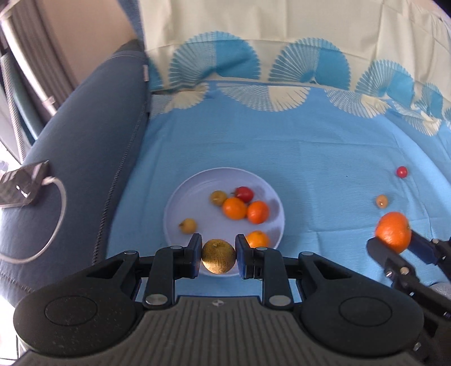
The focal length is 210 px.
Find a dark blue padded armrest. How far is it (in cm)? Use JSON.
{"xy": [84, 157], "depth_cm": 30.8}
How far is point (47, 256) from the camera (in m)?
0.203
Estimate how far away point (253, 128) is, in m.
0.476
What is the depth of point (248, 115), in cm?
50.2
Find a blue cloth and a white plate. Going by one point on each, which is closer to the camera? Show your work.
Blue cloth: at (310, 152), depth: about 42.9 cm
White plate: at (174, 203), depth: about 36.2 cm
Depths: 36.2 < 42.9
Closer to the camera: white plate
